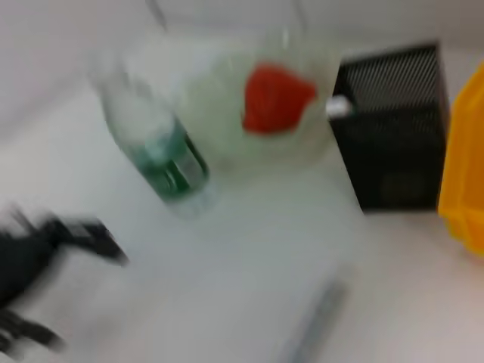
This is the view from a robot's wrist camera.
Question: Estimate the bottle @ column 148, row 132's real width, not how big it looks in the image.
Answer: 5.5 cm.

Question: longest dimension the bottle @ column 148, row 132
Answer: 15.5 cm.

